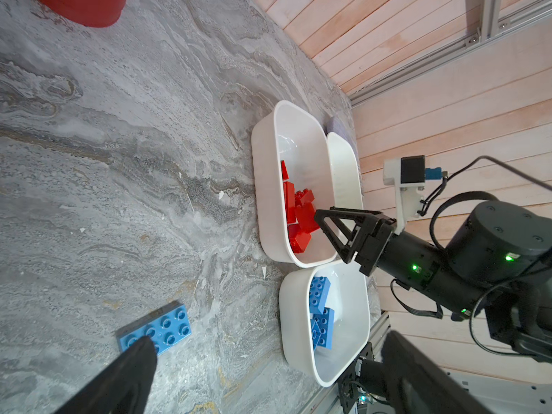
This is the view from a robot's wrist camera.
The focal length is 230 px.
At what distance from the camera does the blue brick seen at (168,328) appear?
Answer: 0.231 m.
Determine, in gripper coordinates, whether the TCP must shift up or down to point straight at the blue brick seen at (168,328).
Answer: Down.
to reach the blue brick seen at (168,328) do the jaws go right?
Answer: No.
